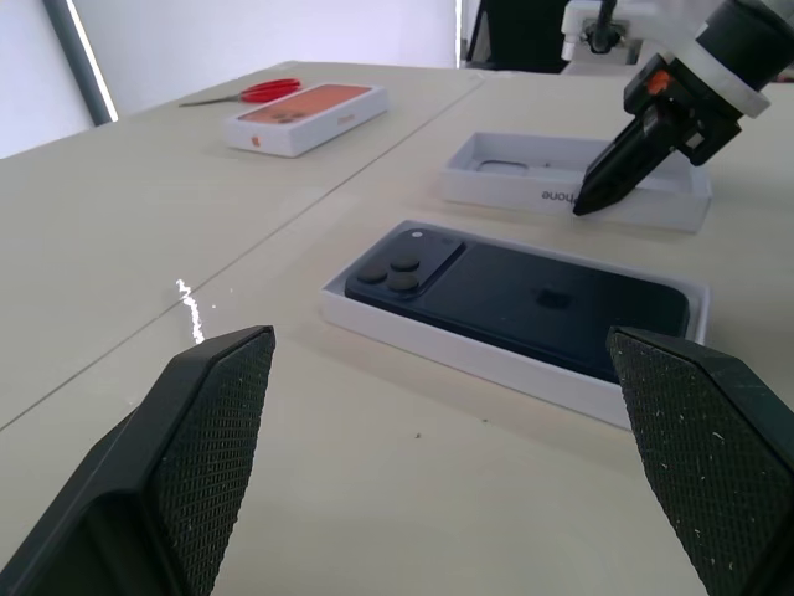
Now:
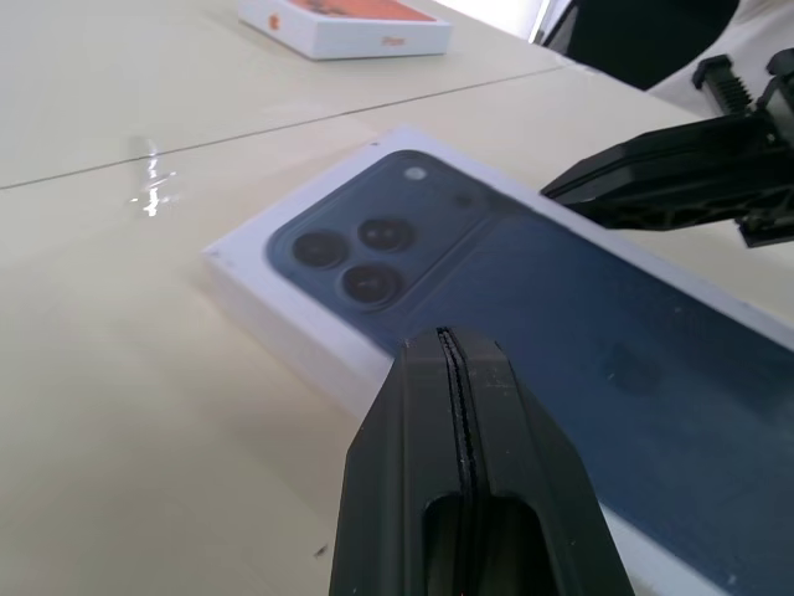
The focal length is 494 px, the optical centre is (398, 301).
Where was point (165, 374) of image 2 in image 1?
[298, 386]
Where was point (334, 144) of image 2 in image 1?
[335, 216]
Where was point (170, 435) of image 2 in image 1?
[316, 414]
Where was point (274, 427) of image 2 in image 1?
[370, 393]
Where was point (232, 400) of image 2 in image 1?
[341, 387]
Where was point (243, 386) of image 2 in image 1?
[344, 378]
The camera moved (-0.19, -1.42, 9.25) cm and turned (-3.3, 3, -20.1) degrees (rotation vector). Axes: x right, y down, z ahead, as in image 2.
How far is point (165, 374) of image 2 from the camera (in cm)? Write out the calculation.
In image 1: (298, 386)
Lens distortion: small
Corrected for the turn = (298, 386) rotated by (3.3, -3, 20.1) degrees = (253, 314)
Disparity in x = 253 - 165 = 88 px
Pixels from centre = 253 - 398 = -145 px
Depth = (focal length * move right - pixels from centre * move ahead) / disparity = (494 * (-0.19) - (-145) * 9.25) / 88 = (-93.86 - (-1341.25)) / 88 = 1247.39 / 88 = 14.2 cm
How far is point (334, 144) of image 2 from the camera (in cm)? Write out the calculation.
In image 1: (335, 216)
Lens distortion: small
Corrected for the turn = (335, 216) rotated by (3.3, -3, 20.1) degrees = (347, 165)
Disparity in y = 165 - 144 = 21 px
Pixels from centre = 165 - 301 = -136 px
Depth = (focal length * move down - pixels from centre * move ahead) / disparity = (494 * (-1.42) - (-136) * 9.25) / 21 = (-701.48 - (-1258)) / 21 = 556.52 / 21 = 26.5 cm
